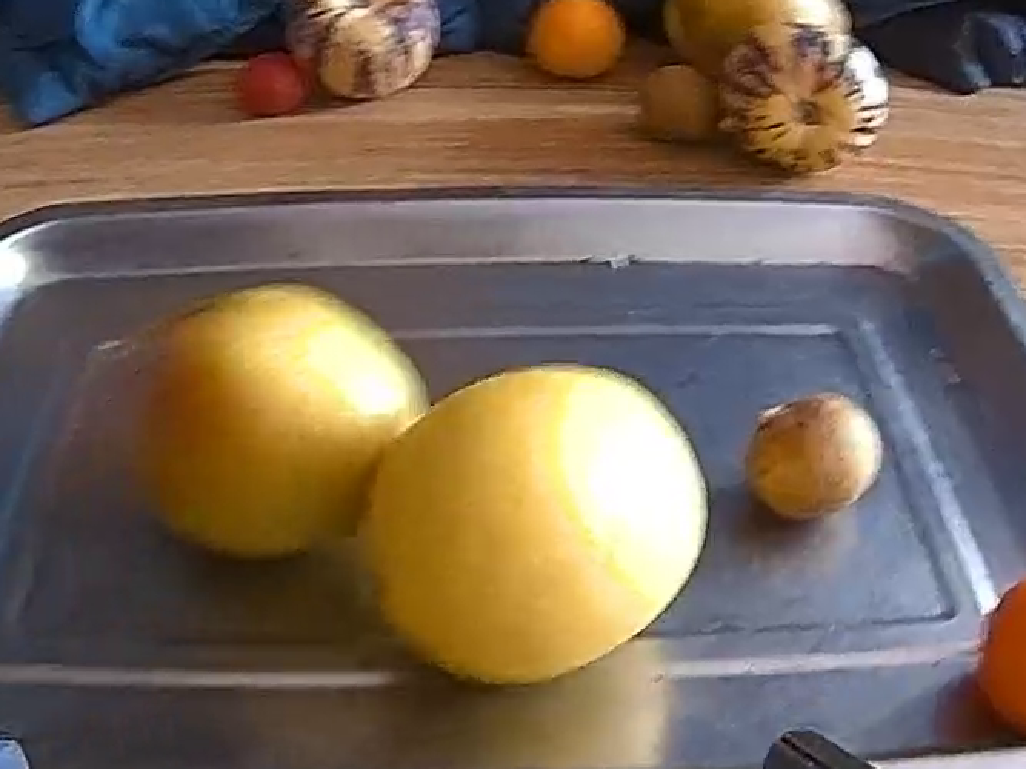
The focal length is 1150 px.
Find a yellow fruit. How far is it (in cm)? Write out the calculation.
Location: (539, 511)
Edges: (377, 600), (690, 444)
Span in pixels = √((690 - 377)² + (600 - 444)²) = 350 px
Physical span ≈ 6.3 cm
Depth = focal length × physical span / span in pixels = 1150 × 6.3 / 350 = 20.7 cm
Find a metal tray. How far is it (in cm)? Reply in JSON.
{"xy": [180, 692], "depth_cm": 22.1}
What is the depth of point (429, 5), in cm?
38.9
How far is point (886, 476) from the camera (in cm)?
25.4
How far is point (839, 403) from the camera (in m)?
0.237
